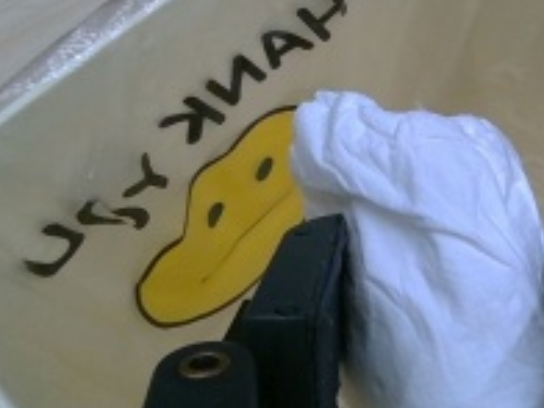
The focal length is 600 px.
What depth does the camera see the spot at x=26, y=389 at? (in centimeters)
10.6

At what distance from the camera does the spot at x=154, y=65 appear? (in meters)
0.139

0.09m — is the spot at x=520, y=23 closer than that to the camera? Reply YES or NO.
NO

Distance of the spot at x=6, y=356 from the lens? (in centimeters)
11.0

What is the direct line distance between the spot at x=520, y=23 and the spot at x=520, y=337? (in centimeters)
11.9

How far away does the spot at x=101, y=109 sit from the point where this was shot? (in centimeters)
13.4

